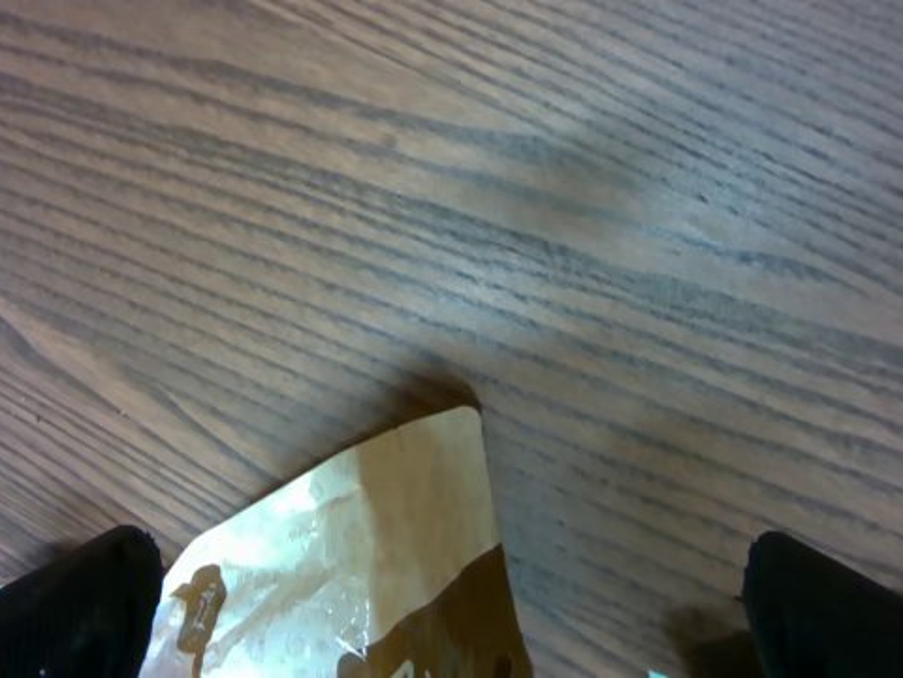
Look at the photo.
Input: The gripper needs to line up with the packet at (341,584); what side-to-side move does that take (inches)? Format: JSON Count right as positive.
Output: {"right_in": -1.1}
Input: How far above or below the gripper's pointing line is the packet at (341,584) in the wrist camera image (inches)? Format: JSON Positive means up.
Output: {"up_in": -1.6}
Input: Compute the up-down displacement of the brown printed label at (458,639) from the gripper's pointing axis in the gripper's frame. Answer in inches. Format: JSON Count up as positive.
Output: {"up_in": -2.5}
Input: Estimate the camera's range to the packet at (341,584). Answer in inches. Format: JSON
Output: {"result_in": 5.6}
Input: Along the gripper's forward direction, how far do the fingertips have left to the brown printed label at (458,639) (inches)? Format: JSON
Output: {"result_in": 1.5}
